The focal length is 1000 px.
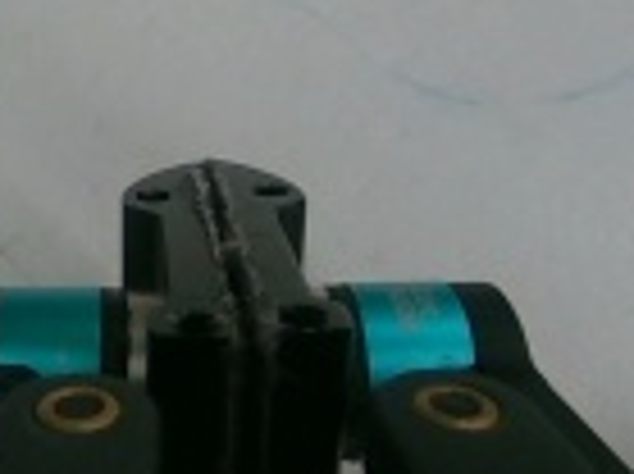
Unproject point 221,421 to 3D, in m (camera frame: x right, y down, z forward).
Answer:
(-0.007, 0.014, 0.076)

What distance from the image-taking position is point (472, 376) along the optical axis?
74 mm

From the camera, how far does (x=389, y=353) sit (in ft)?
0.262

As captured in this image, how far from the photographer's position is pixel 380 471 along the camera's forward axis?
7.0 centimetres

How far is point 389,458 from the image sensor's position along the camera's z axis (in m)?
0.069

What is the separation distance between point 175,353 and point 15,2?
8.8 centimetres

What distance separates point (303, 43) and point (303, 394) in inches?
3.38

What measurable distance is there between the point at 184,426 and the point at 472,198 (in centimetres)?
8.1

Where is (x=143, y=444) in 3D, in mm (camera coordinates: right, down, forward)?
(-11, 14, 64)

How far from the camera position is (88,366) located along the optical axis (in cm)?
7.7

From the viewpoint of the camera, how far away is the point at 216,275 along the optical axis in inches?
3.23

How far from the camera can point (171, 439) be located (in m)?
0.076

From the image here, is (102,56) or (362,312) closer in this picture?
(362,312)

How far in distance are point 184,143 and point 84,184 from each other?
0.016 meters

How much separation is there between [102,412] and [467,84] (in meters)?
0.100

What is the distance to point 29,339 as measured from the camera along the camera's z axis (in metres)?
0.077

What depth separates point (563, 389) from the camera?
0.139 meters

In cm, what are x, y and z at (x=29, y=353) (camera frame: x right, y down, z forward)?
(-2.3, 0.9, 7.7)

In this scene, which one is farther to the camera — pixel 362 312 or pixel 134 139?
pixel 134 139

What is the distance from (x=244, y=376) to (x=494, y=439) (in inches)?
0.76
